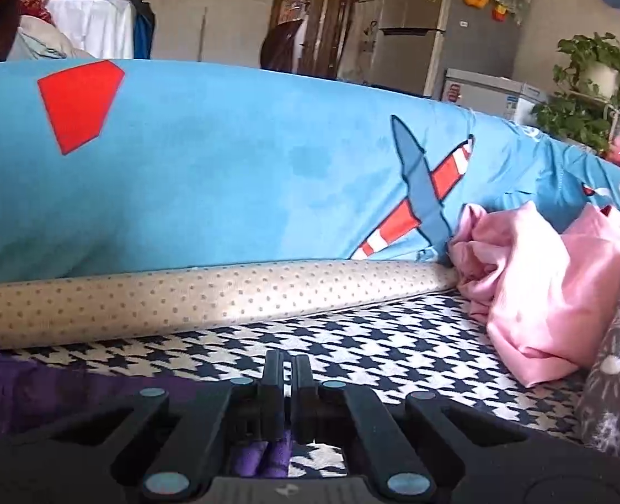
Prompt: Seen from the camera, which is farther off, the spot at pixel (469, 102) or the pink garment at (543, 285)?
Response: the spot at pixel (469, 102)

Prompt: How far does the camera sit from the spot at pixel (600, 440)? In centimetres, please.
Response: about 17.6 centimetres

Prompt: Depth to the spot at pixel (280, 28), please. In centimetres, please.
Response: about 183.7 centimetres

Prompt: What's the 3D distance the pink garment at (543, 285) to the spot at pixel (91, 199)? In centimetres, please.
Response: about 34.3 centimetres

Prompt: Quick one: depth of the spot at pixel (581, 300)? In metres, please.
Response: about 0.295 metres

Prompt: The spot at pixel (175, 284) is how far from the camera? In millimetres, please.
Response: about 255 millimetres

